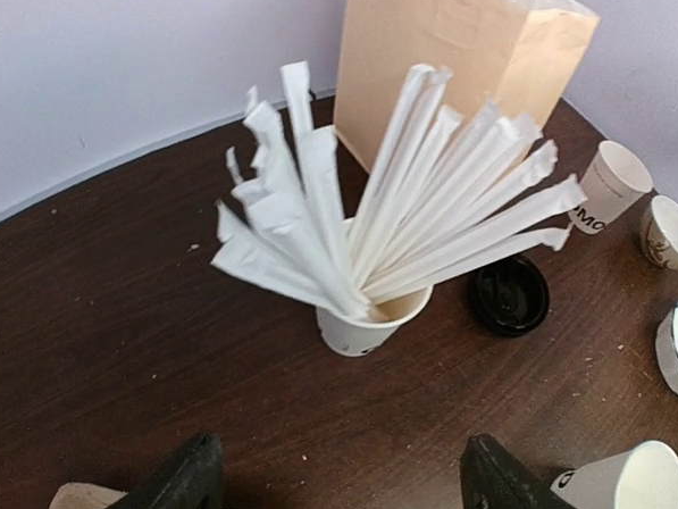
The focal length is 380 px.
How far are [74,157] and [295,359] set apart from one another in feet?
1.317

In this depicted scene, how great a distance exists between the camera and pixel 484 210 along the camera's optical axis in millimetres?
218

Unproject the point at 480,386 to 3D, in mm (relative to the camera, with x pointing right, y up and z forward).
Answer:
(136, -126, 333)

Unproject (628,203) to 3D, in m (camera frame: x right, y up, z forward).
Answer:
(0.364, 0.065, 0.384)

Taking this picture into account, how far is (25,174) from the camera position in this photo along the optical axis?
15.21 inches

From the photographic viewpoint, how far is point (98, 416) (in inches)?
11.03

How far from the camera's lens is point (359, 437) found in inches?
11.84

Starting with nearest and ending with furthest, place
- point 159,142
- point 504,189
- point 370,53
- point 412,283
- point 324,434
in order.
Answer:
point 504,189 < point 412,283 < point 324,434 < point 370,53 < point 159,142

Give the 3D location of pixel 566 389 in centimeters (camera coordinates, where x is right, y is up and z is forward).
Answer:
(23.8, -14.0, 33.6)

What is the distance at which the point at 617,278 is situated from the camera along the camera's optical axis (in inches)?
16.54

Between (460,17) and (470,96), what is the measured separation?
61 mm

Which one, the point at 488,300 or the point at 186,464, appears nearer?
the point at 186,464

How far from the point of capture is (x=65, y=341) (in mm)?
312

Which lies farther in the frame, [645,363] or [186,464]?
[645,363]

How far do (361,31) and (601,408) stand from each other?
1.533 ft

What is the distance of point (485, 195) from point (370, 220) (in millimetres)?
87

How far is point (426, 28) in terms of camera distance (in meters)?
0.259

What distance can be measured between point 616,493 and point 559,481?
0.346ft

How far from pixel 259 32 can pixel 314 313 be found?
367mm

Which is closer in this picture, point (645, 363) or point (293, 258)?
point (293, 258)

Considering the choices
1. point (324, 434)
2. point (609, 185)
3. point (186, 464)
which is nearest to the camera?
point (186, 464)

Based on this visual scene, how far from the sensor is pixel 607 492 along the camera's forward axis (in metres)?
0.193

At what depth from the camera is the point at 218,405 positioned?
303 millimetres
